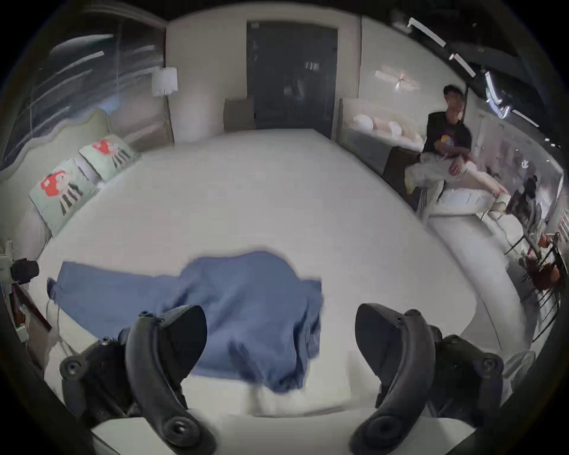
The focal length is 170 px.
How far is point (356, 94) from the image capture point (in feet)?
7.059

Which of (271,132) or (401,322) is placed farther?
(271,132)

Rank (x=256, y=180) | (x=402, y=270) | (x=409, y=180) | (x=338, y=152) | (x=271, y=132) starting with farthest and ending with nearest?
(x=271, y=132) → (x=409, y=180) → (x=338, y=152) → (x=256, y=180) → (x=402, y=270)

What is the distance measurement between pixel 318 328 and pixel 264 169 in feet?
1.661

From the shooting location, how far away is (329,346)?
169mm

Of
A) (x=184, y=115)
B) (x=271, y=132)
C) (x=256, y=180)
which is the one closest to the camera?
(x=256, y=180)

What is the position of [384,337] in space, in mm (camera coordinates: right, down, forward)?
(51, 55, 64)

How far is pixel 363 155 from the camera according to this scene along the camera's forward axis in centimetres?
195.5

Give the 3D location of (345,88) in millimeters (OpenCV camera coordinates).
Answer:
(1041, -2384, 2089)

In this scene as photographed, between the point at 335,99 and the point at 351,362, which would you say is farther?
the point at 335,99

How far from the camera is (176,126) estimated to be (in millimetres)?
2127

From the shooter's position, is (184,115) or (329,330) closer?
(329,330)

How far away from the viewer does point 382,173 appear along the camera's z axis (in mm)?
1592

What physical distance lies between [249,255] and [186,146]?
117.0 cm

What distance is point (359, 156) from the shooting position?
204.6 centimetres

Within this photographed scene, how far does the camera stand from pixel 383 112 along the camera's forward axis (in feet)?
7.106

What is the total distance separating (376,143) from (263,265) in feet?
6.836

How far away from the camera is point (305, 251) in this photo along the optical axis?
0.929 ft

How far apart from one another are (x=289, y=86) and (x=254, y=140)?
2.059 m

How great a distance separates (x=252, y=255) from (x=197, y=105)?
2.994 metres

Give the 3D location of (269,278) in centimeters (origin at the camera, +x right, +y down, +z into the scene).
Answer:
(-2.2, 7.2, 23.5)

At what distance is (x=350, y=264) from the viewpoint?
10.37 inches

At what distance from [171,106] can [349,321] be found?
3384 mm
